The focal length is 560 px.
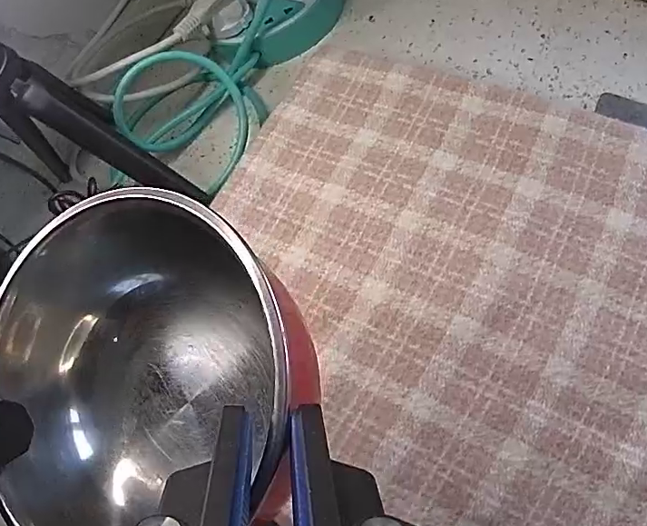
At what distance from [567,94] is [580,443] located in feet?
0.684

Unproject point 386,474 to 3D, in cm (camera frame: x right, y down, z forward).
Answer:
(2.9, 9.2, 23.3)

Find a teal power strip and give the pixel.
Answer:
(275, 0)

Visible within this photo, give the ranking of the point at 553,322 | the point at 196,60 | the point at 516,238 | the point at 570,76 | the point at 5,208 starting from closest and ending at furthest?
the point at 553,322 < the point at 516,238 < the point at 570,76 < the point at 196,60 < the point at 5,208

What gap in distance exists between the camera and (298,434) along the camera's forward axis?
0.346 feet

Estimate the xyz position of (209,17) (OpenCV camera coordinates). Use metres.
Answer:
(-0.079, -0.177, 0.371)

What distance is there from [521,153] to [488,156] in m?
0.017

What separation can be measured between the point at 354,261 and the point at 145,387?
0.135m

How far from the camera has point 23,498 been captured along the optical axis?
14.6 cm

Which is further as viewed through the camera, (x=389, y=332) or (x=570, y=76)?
(x=570, y=76)

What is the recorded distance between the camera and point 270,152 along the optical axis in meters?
0.321

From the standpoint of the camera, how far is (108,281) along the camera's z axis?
173 millimetres

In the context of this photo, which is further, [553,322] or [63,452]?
[553,322]

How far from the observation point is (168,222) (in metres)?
0.160

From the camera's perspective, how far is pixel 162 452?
164mm

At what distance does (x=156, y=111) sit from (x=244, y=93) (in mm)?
88

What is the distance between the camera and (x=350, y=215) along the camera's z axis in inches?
11.42

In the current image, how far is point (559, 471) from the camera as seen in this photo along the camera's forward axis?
0.676 feet

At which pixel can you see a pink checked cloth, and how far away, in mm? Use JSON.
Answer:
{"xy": [583, 327], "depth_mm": 226}
